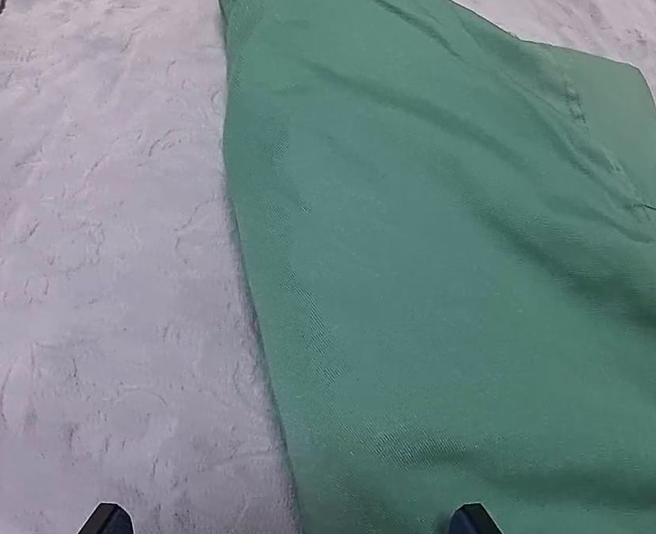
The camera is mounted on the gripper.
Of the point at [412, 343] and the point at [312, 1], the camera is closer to the point at [412, 343].
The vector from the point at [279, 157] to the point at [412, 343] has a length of 77 mm.
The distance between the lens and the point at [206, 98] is 234 mm.
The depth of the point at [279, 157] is 165 mm.
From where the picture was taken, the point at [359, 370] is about 136 mm away.
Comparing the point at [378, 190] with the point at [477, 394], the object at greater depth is the point at [378, 190].
